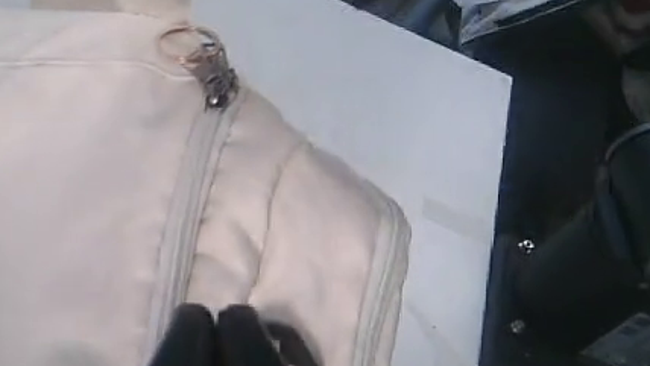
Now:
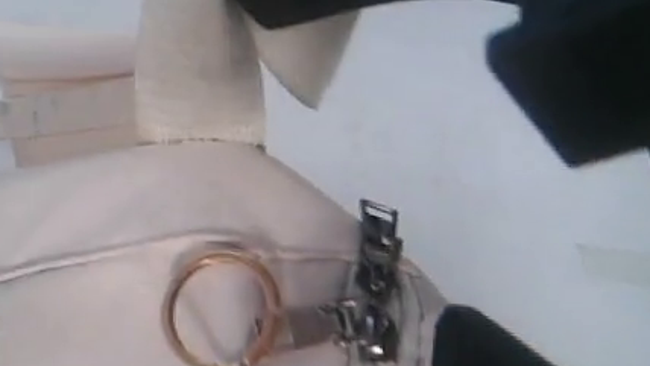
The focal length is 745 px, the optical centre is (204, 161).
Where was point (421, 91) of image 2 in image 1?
[352, 71]
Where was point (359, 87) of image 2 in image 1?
[307, 55]
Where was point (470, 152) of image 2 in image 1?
[374, 117]
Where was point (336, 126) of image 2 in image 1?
[281, 75]
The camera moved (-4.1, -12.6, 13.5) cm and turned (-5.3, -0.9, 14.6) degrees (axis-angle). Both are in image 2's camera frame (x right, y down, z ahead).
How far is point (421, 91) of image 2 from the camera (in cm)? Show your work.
Match in image 1: (352, 71)
Lens distortion: small
Corrected for the turn = (352, 71) rotated by (5.3, 0.9, -14.6) degrees = (330, -36)
Parallax in y = -36 - 91 = -127 px
Pixels from centre = -36 - 161 = -197 px
Depth = (focal length * move down - pixels from centre * move ahead) / parallax = (745 * (-12.6) - (-197) * 13.5) / (-127) = (-9387 - (-2659.5)) / (-127) = -6727.5 / (-127) = 53.0 cm
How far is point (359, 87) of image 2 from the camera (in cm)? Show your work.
Match in image 1: (307, 55)
Lens distortion: small
Corrected for the turn = (307, 55) rotated by (5.3, 0.9, -14.6) degrees = (281, -41)
Parallax in y = -41 - 87 = -128 px
Pixels from centre = -41 - 161 = -202 px
Depth = (focal length * move down - pixels from centre * move ahead) / parallax = (745 * (-12.6) - (-202) * 13.5) / (-128) = (-9387 - (-2727)) / (-128) = -6660 / (-128) = 52.0 cm
